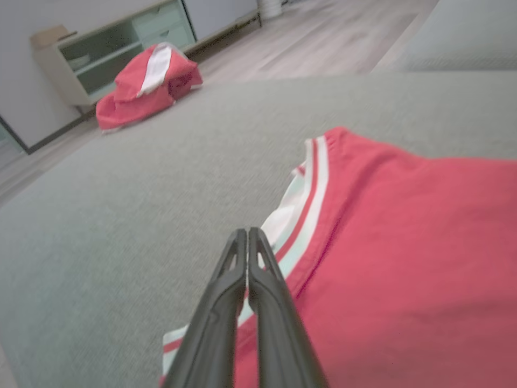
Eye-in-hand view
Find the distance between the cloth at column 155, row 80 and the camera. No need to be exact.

Looks like 43 cm.

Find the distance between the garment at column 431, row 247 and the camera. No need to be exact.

Looks like 11 cm.

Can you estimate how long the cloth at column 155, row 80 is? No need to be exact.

Best guess, 19 cm.

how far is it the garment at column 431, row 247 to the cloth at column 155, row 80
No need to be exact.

I get 45 cm.

